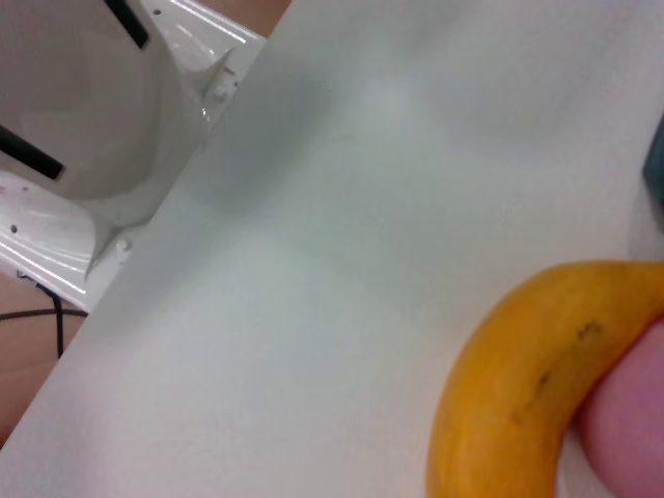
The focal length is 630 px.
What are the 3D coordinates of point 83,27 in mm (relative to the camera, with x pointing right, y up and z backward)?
(-218, 191, -541)

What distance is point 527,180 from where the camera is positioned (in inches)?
9.10

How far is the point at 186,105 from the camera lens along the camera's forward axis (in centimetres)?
70.4

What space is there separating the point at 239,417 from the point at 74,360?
0.06 m

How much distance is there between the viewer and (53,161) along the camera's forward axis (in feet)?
1.89

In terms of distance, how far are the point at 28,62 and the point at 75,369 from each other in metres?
0.37

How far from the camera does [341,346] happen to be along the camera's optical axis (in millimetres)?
226

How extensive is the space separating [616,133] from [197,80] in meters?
0.60

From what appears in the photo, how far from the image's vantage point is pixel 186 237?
0.24m

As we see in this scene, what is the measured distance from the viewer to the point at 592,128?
0.23 meters

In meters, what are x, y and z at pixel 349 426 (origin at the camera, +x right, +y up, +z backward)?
(0.004, -0.061, -0.221)

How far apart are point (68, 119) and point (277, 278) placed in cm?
41.7

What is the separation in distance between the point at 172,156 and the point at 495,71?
509 millimetres

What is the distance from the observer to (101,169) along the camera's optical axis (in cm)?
62.3

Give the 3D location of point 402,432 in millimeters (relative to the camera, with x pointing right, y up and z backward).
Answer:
(22, -63, -219)

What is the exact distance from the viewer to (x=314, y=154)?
240 millimetres

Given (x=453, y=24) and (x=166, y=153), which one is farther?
(x=166, y=153)

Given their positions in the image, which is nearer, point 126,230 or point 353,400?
point 353,400

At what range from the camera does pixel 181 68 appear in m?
0.73

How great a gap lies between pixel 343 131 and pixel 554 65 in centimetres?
8.2

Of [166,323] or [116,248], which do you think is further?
[116,248]
